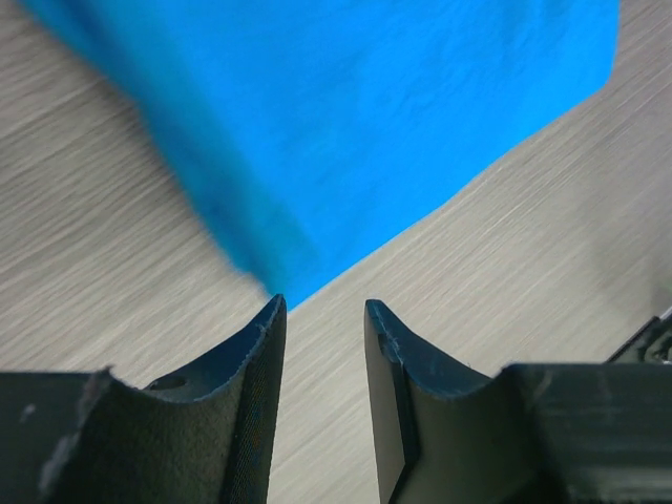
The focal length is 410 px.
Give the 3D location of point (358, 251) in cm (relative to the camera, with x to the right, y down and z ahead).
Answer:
(1.2, -0.2, 22.4)

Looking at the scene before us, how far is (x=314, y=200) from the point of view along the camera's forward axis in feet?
0.643

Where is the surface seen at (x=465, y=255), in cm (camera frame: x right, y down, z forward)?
(8.6, 0.1, 27.6)

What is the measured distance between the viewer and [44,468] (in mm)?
29

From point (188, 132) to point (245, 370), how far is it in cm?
11.4

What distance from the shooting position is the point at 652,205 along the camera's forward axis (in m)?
0.369

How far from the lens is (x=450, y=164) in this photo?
22.8cm

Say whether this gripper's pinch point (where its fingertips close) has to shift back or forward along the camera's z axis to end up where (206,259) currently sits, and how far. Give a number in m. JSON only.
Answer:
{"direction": "forward", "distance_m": 0.043}

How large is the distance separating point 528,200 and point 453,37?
0.134 metres

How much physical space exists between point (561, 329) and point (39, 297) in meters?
0.396

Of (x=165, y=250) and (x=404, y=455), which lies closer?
(x=404, y=455)

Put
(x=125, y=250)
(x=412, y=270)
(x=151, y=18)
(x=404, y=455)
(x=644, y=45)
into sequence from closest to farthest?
1. (x=404, y=455)
2. (x=151, y=18)
3. (x=125, y=250)
4. (x=412, y=270)
5. (x=644, y=45)

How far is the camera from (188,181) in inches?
6.81

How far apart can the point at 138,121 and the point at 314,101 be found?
0.235 ft

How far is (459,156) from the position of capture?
0.752ft

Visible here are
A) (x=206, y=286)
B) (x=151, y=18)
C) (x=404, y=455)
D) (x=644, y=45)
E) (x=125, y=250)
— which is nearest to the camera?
(x=404, y=455)

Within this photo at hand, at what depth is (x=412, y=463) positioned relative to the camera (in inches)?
2.61

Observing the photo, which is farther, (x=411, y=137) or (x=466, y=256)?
(x=466, y=256)

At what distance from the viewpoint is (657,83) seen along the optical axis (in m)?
0.301

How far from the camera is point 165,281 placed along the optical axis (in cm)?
18.7

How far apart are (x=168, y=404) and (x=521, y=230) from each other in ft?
0.965

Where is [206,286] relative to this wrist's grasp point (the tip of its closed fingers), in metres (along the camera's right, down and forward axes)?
(-0.059, -0.003, 0.048)

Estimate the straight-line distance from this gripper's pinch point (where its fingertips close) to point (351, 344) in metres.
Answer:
0.117

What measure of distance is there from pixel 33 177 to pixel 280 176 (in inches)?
3.66

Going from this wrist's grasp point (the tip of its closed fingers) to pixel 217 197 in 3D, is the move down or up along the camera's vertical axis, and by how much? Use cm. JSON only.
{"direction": "up", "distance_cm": 4.3}

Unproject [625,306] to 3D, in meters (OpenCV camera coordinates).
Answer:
(0.301, 0.054, 0.426)
